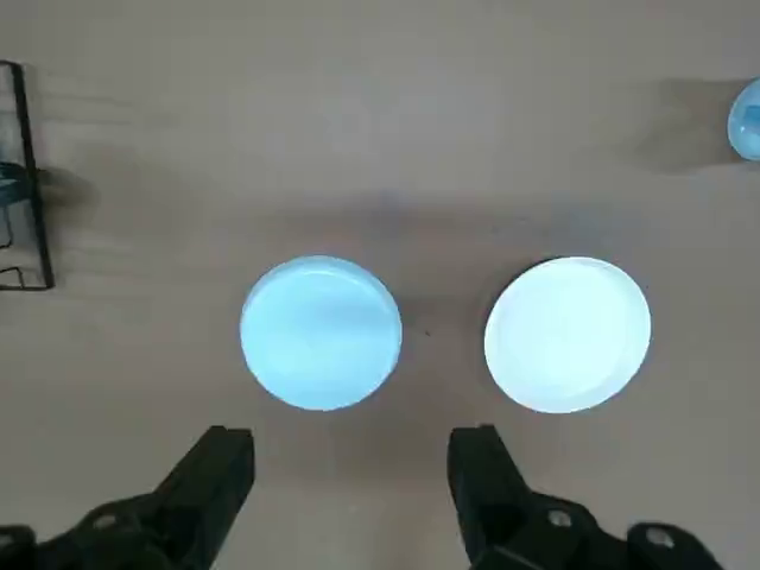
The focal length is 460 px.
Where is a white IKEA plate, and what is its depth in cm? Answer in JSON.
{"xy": [569, 333], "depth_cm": 52.4}
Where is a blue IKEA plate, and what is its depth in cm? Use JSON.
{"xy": [322, 333], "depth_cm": 49.5}
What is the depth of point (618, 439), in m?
0.567
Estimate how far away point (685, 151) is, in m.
0.477
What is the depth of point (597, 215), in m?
0.493
